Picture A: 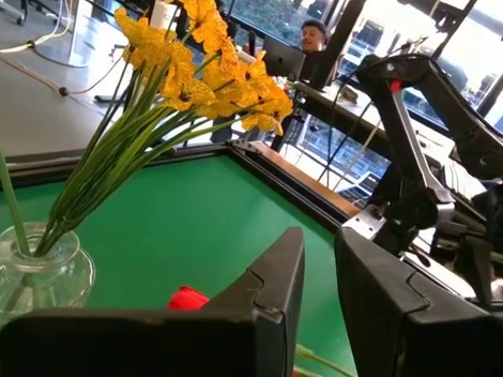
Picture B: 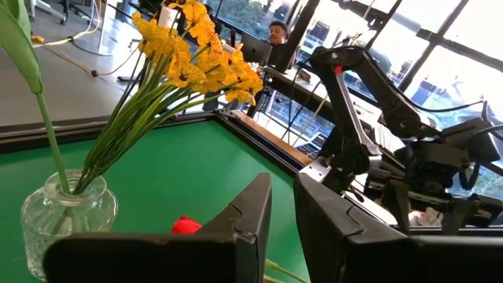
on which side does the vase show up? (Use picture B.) left
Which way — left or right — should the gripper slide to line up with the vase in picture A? left
